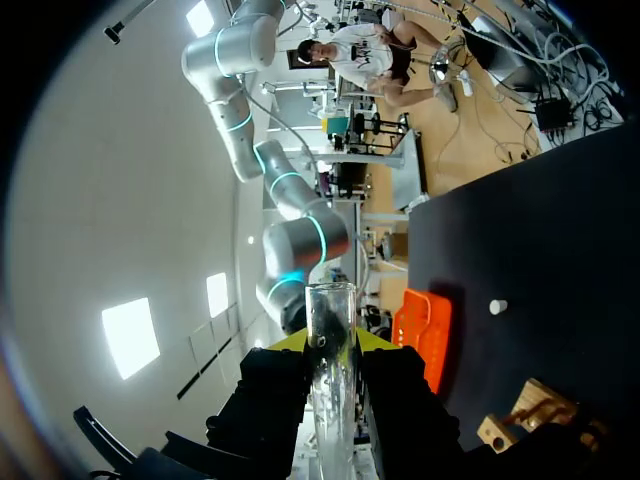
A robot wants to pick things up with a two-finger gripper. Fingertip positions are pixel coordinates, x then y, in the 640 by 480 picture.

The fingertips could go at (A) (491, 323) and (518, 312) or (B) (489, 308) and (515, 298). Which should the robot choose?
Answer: B

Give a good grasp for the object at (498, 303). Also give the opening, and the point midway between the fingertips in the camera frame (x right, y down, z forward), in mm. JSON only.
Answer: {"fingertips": [[500, 292], [503, 319]], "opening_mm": 43, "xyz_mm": [266, 86, 243]}

